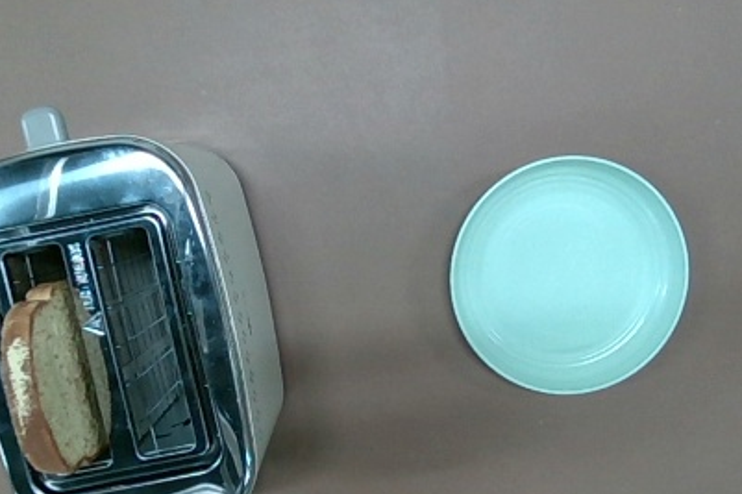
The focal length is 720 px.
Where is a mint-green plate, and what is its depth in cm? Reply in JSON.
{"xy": [568, 254], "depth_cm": 60.6}
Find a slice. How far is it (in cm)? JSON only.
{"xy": [60, 426], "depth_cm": 39.5}
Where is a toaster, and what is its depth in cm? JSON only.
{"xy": [137, 221], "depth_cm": 41.8}
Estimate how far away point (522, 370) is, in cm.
60.8
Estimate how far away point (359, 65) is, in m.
0.592
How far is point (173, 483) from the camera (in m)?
0.433
